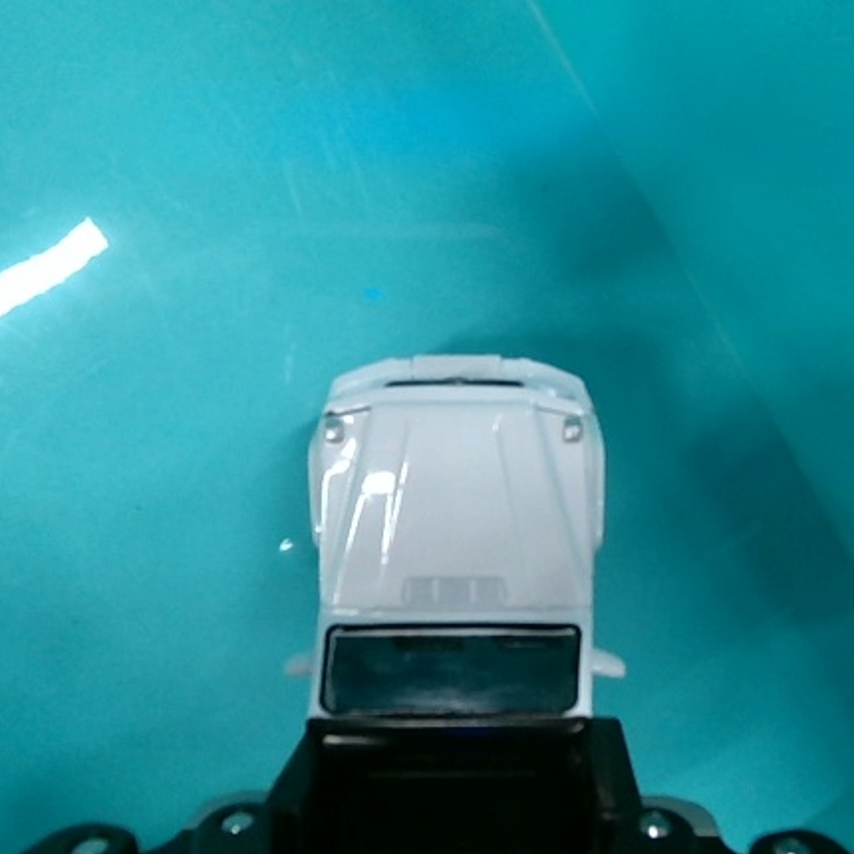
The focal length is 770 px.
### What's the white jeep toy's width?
50 millimeters

